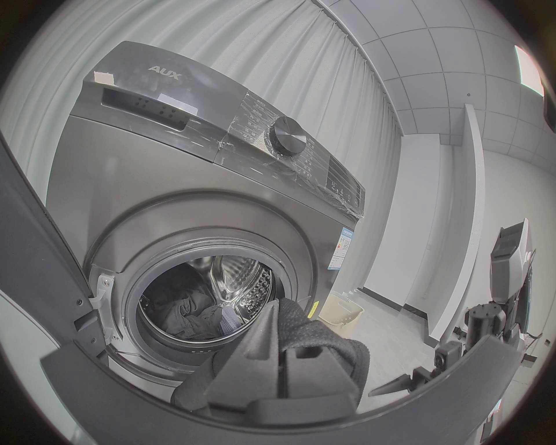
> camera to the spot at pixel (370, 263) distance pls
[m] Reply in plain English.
Estimated at 1.99 m.
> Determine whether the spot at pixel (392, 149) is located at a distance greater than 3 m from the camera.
nope
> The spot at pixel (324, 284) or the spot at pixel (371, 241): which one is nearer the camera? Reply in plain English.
The closer one is the spot at pixel (324, 284).
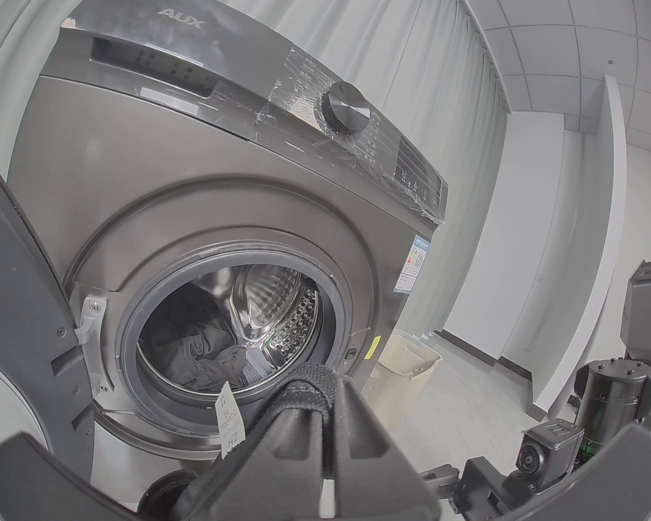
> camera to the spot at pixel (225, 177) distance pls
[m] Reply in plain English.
Estimated at 0.19 m.
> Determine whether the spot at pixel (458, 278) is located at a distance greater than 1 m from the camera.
yep
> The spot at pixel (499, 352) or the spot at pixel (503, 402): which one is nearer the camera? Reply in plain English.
The closer one is the spot at pixel (503, 402).
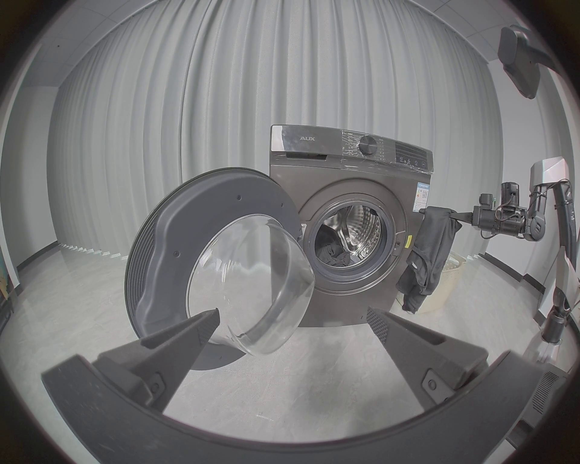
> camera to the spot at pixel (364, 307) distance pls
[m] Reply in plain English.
Estimated at 0.65 m.
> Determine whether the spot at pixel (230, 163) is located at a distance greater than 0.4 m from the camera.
yep
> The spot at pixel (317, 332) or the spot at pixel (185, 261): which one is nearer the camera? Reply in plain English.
The closer one is the spot at pixel (185, 261).
